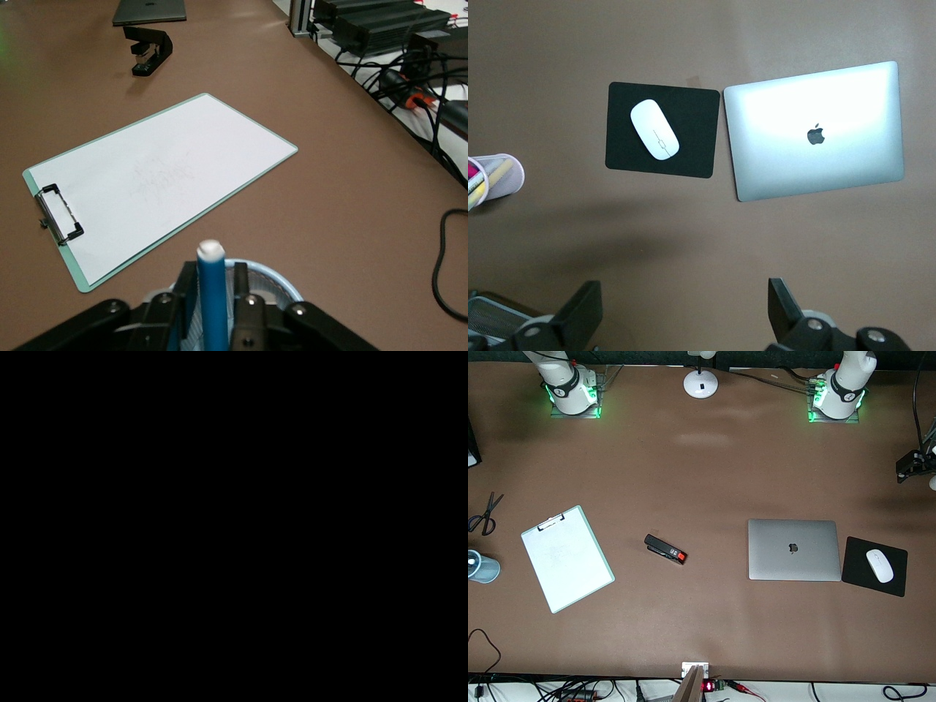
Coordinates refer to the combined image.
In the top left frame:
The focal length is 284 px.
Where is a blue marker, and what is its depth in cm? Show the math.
Position in the image: (214, 299)
Edges: (199, 296), (226, 295)
Apparent size = sqrt((226 - 199)**2 + (296 - 295)**2) = 27 px
Actual size ~ 1.3 cm
Distance = focal length * actual size / apparent size = 284 * 1.3 / 27 = 13.7 cm
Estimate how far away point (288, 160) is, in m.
0.385
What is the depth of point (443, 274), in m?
0.266
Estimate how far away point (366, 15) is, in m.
0.672
